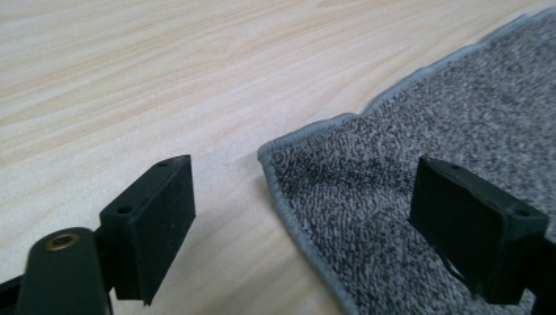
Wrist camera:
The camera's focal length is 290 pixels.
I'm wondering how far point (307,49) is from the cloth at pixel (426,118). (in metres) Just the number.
0.077
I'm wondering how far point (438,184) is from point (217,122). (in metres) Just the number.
0.096
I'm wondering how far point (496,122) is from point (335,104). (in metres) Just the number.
0.092
